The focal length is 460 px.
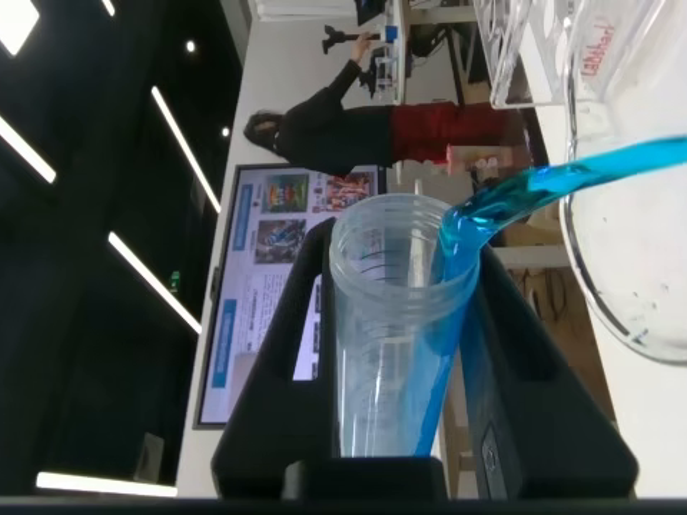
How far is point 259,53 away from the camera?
4.822 metres

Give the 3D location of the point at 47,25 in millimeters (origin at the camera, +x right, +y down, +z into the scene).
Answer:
(-2452, -1932, 3857)

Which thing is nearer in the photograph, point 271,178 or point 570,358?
point 570,358

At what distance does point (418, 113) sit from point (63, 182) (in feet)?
10.281

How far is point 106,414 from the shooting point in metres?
4.740

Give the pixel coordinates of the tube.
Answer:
(391, 336)

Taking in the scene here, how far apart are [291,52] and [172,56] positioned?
5.292 feet

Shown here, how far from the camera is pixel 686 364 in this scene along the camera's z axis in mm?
222

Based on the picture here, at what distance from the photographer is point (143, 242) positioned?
16.876ft

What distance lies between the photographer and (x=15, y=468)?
3.440 m

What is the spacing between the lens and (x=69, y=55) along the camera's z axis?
158.96 inches

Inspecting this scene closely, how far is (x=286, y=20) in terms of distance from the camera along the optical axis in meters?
5.007

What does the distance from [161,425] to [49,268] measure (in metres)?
2.690

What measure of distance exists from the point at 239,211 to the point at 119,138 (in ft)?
6.382

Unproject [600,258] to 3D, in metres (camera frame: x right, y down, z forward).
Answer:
(0.172, 0.000, 0.305)

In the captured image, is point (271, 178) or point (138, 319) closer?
point (271, 178)

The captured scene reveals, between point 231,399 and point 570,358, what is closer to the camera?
point 570,358

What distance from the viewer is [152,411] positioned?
17.940ft
